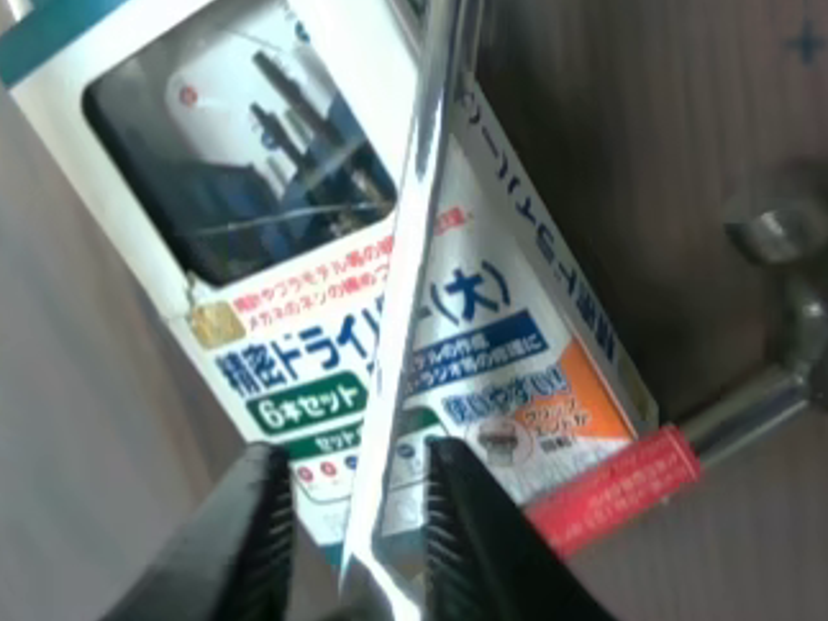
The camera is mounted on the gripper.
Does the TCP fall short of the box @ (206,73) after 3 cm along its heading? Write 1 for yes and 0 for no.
1
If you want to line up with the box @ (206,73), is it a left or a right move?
Left.
